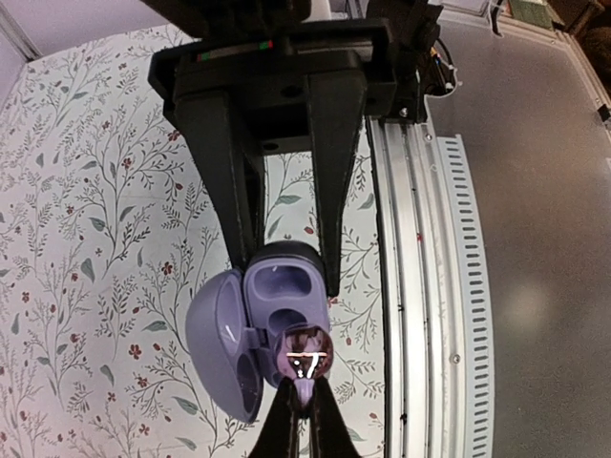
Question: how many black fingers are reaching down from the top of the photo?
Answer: there are two black fingers.

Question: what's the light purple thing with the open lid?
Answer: an earbud charging case

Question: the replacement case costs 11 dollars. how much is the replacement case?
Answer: the replacement case is 11 dollars.

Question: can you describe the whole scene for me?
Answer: a black gripper reaches down around an open lavender case, with another dark tool tip poking up from the bottom edge. behind them is a white surface printed with leafy vines and small red flowers. on the right, metal rails and a slotted pale strip run alongside a plain grey-brown area.

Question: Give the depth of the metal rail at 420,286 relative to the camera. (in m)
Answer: roughly 0.340 meters

